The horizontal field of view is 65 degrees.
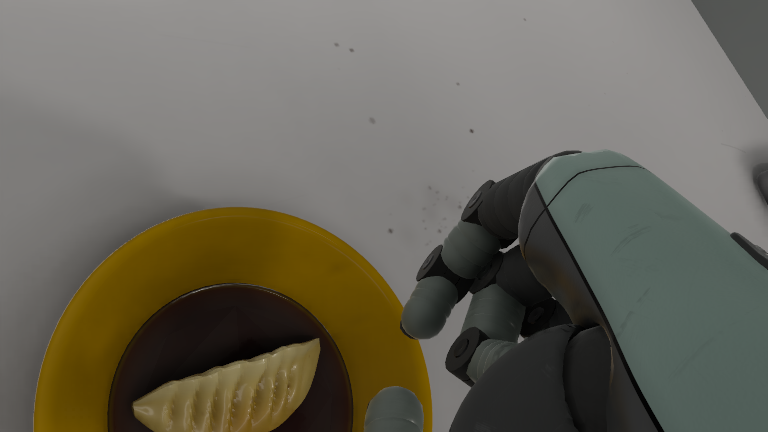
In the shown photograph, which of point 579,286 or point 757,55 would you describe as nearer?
point 579,286

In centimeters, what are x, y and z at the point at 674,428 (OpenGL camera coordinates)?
(3.6, -2.6, -7.4)

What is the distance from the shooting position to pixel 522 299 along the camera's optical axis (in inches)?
6.94

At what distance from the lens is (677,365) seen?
78 millimetres

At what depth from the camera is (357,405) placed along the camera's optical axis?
0.812 feet

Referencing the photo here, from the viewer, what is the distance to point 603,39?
0.56 m

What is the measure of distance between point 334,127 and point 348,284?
0.11 m

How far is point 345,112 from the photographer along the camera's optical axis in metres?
0.34

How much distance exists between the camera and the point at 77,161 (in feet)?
0.81

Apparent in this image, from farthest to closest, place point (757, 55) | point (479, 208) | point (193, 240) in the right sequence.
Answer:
point (757, 55)
point (193, 240)
point (479, 208)

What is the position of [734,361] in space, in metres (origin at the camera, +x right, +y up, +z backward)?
(0.043, -0.018, -0.073)

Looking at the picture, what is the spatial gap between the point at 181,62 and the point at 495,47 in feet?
0.81

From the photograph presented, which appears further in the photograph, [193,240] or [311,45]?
[311,45]

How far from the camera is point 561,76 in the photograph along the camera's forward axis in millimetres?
487

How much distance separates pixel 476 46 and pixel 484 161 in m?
0.10

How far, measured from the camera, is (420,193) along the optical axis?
0.35m

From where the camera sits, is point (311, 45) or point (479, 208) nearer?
point (479, 208)

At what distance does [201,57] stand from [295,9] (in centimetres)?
7.6

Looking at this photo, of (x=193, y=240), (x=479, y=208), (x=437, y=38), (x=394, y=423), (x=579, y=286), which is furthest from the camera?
(x=437, y=38)

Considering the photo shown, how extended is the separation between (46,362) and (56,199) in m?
0.09

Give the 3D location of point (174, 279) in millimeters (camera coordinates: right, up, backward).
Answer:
(-77, -23, -221)

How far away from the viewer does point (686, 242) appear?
97 mm
